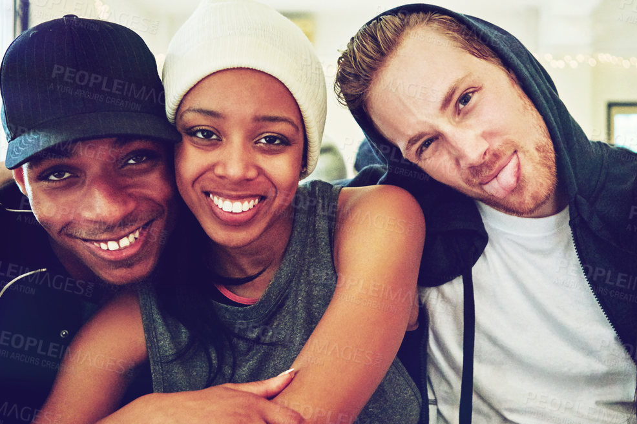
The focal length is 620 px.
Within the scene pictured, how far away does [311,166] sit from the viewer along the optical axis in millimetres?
1201

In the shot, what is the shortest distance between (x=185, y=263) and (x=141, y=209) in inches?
5.2

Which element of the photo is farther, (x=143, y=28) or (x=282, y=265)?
(x=143, y=28)

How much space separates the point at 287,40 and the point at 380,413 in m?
0.70

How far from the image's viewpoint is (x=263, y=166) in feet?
3.49

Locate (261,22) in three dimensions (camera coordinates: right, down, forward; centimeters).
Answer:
(-10, -35, 113)

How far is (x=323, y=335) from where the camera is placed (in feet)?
3.07

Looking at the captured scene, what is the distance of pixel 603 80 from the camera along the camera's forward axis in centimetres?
408

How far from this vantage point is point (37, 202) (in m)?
1.11

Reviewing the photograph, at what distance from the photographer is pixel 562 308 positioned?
115cm

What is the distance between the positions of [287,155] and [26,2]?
96.2 inches

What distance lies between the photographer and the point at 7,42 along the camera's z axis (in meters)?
2.29

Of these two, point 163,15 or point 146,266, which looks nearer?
point 146,266

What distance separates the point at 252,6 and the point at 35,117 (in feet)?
1.42

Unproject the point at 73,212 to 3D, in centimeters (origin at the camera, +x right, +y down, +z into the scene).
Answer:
(-42, 0, 109)

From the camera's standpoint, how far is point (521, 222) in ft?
3.90

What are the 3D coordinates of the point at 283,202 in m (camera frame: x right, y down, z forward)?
(-0.06, -0.02, 1.09)

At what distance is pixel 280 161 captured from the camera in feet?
3.53

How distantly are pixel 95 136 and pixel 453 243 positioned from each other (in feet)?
2.20

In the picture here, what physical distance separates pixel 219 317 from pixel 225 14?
55cm
